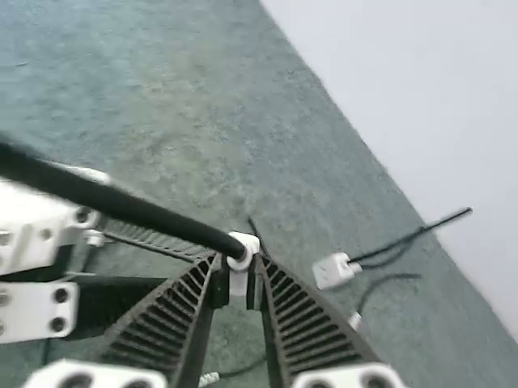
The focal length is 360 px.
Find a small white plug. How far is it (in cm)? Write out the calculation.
Pixel: (333, 271)
Edges: (328, 256), (342, 283)
Apparent span = √((342 − 328)² + (283 − 256)²) = 30 px
True span ≈ 3.2 cm
Depth = focal length × true span ÷ apparent span = 360 × 3.2 ÷ 30 = 38.4 cm
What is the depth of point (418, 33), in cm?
46.3
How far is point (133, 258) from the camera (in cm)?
36.0
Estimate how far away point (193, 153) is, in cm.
44.2
